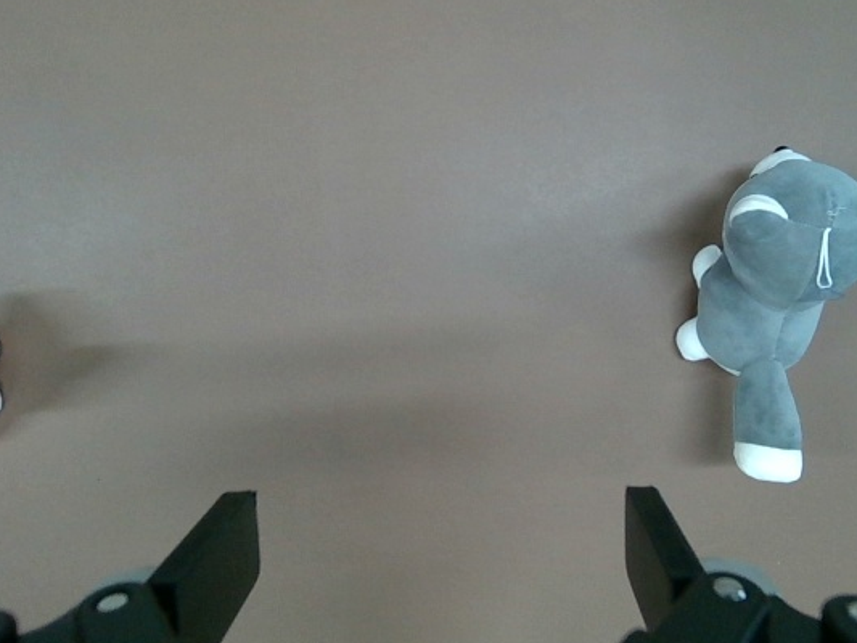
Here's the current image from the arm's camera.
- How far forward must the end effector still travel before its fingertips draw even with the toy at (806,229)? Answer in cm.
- That'd be 29.8 cm.
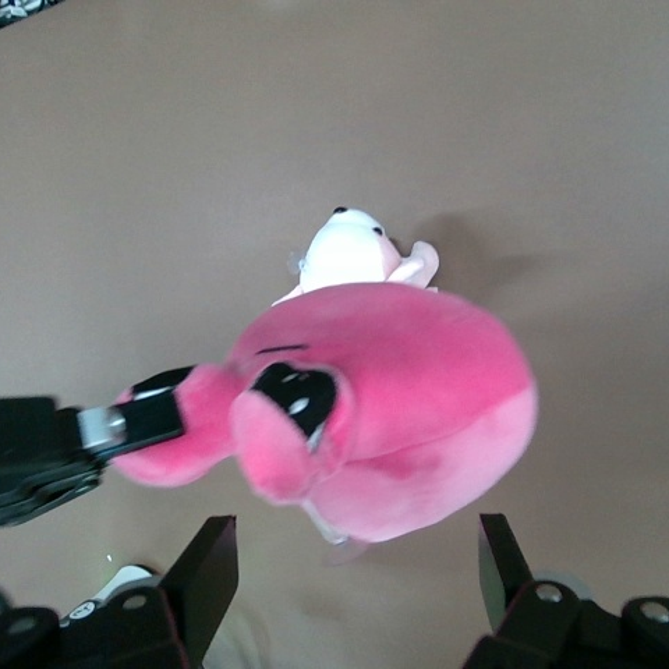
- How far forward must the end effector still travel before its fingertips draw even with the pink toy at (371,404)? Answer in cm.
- That'd be 7.2 cm.
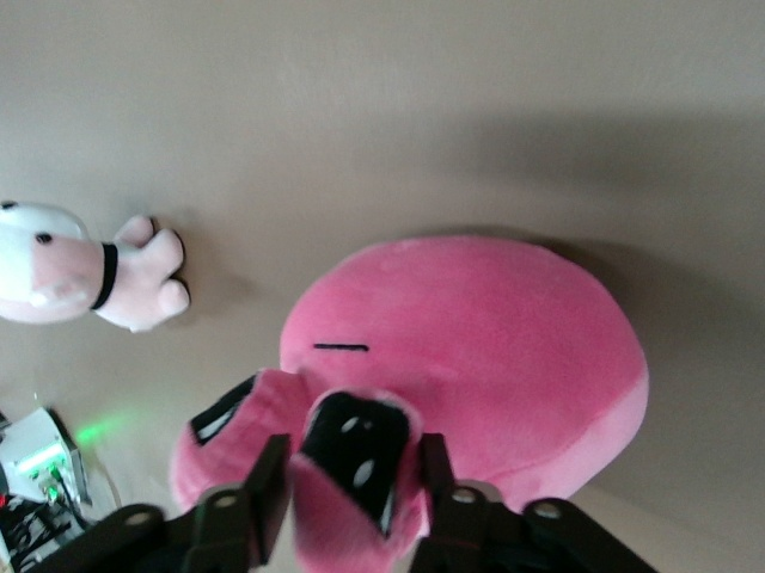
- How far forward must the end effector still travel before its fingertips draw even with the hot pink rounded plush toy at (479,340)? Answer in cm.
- That'd be 2.4 cm.
